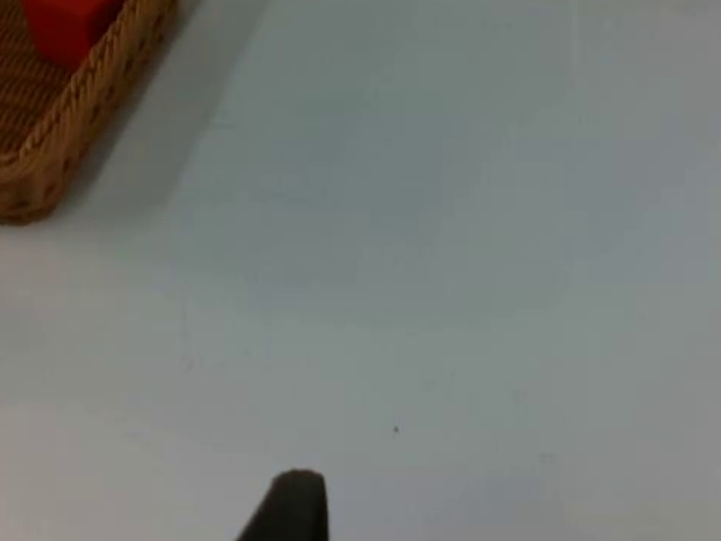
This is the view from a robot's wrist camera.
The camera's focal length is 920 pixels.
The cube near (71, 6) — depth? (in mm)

589 millimeters

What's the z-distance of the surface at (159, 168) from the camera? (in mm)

572 millimeters

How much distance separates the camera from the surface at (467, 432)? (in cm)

44.3 centimeters

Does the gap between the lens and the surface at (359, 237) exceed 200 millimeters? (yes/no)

Yes

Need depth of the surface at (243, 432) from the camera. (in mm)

448 millimeters

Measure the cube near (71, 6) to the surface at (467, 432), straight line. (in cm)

36.7 centimeters

